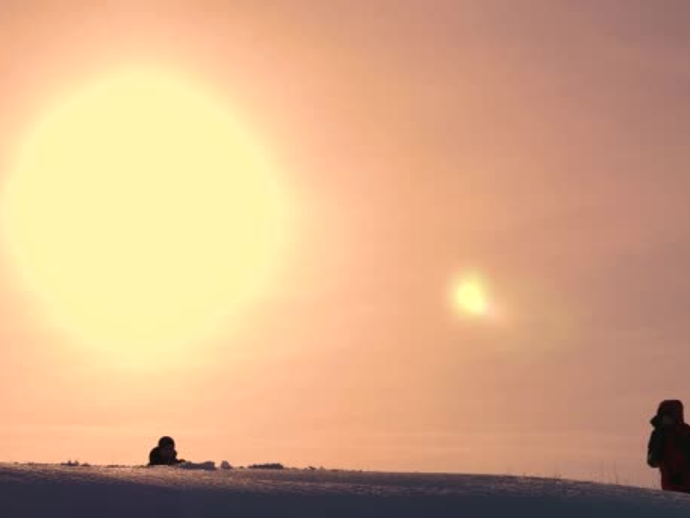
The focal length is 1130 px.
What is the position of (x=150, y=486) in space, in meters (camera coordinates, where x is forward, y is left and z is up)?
(10.58, 1.82, -2.14)

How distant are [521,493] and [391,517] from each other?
6.80 feet

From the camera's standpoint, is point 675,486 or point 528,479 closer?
point 528,479

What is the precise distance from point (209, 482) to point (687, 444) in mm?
10295

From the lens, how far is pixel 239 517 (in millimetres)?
9870

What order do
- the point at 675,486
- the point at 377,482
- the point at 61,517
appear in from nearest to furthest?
the point at 61,517 < the point at 377,482 < the point at 675,486

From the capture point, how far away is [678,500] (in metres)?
12.5

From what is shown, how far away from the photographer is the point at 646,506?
1176cm

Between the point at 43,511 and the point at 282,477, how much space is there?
3823 millimetres

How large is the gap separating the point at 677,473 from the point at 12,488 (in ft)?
40.4

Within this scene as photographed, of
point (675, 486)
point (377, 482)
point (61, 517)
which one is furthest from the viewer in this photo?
point (675, 486)

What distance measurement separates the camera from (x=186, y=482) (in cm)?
1113

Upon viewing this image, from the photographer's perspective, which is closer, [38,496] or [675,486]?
[38,496]

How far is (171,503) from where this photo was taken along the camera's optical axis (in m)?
10.0

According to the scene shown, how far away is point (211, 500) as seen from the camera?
1024 centimetres

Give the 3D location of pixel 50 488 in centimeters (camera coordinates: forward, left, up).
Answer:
(1012, 265, -206)

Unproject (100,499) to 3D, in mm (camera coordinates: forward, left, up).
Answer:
(9908, 2149, -2111)

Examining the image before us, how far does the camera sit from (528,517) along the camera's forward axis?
425 inches

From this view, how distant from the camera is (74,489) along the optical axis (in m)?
10.1

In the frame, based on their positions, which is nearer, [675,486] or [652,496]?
[652,496]

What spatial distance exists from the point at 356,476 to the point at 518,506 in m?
2.76

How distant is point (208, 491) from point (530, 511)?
3.10 metres

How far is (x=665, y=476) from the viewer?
1905 centimetres
